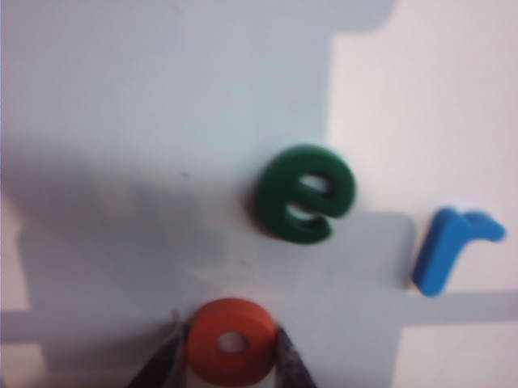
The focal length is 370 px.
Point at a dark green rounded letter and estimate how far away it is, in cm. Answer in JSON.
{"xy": [281, 189], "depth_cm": 7.8}
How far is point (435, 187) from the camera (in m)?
0.09
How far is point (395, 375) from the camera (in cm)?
10.5
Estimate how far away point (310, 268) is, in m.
0.09
